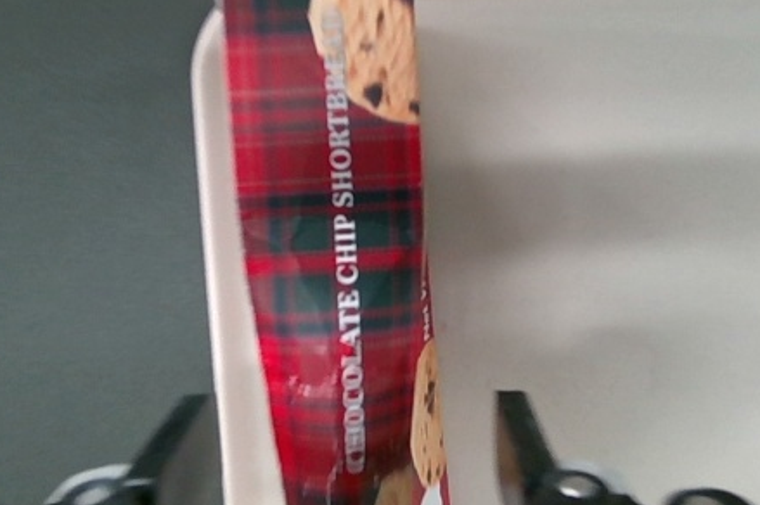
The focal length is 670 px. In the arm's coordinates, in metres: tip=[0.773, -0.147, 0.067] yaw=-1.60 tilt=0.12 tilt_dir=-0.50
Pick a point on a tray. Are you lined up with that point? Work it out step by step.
Tray: pixel (688, 149)
Going straight down, the gripper lands at: (348, 408)
Gap right in the image ≈ 0.103 m
Gap up in the image ≈ 0.063 m
Image right, in the arm's axes = (cos(yaw), sin(yaw)) = (cos(-1.60), sin(-1.60)) = (-0.029, -1.000)
Image up, in the arm's axes = (-sin(yaw), cos(yaw)) = (1.000, -0.029)
Move = gap right × image right + gap up × image up = 0.103 × (-0.029, -1.000) + 0.063 × (1.000, -0.029) = (0.060, -0.105) m
Goal = tip + move = (0.773, -0.147) + (0.060, -0.105) = (0.833, -0.252) m
Length of the move = √(0.060² + (-0.105)²) = 0.121 m
Lined up (within 0.02 m)? 0.121 ≥ 0.02, so no
